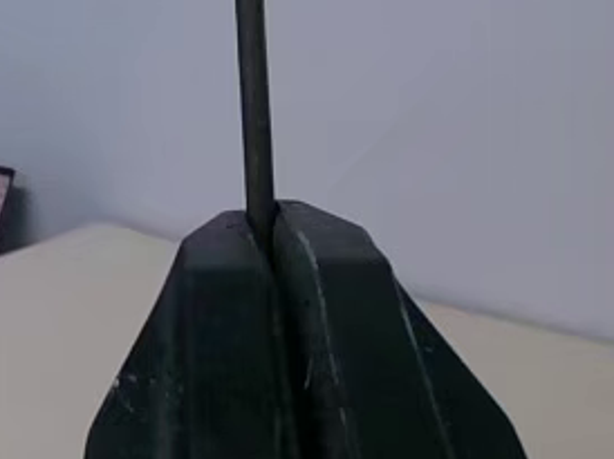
Q: Say which is nearer to the lens: point (424, 390) or point (274, 213).
A: point (424, 390)
Q: Please tell me whether point (330, 260) or point (34, 220) is farther from the camera.
A: point (34, 220)
Q: What's the distance to point (292, 292) from the camera position? (Unit: cm) A rough figure will do. Write numbers in words.
A: eight centimetres
